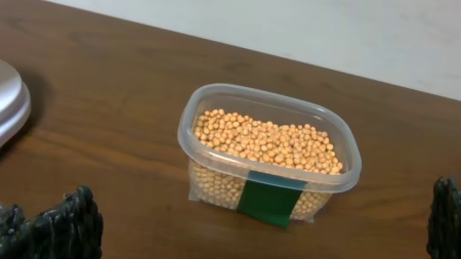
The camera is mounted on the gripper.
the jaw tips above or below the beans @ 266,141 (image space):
below
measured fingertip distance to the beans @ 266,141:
21 centimeters
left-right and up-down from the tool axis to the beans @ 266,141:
right by 1 centimeter / down by 9 centimeters
